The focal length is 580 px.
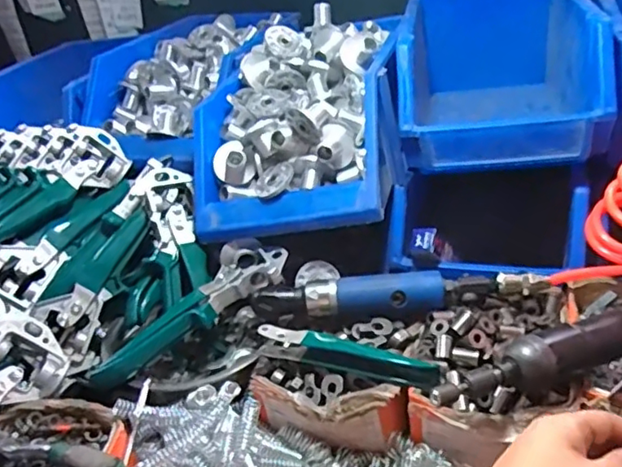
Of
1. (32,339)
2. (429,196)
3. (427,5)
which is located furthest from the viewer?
(429,196)

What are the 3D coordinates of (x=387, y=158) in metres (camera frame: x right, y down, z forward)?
(0.081, -0.079, 0.611)

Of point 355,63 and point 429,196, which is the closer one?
point 355,63

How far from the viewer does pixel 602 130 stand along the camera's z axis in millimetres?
536

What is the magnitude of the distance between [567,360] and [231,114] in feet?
1.38

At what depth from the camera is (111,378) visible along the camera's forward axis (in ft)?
1.71

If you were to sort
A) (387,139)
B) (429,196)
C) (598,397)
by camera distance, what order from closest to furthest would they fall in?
1. (598,397)
2. (387,139)
3. (429,196)

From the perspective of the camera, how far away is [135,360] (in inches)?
20.81

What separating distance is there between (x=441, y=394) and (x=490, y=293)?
0.15 metres

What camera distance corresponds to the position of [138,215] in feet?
2.05

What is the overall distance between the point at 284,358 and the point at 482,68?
0.56 m

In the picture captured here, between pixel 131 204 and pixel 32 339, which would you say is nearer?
pixel 32 339

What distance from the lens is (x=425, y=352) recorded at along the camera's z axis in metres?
0.50

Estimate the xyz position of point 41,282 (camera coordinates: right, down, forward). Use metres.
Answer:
(-0.280, 0.051, 0.617)

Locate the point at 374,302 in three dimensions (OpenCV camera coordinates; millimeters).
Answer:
(58, 63, 530)

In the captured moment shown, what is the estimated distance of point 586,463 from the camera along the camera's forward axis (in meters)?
0.32

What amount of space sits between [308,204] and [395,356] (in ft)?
0.56

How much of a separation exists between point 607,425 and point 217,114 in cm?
47.9

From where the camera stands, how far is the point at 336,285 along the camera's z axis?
535mm

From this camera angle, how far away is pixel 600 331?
17.39 inches

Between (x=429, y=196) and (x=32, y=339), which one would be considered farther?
(x=429, y=196)

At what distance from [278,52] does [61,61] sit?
0.54 meters

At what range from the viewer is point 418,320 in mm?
529
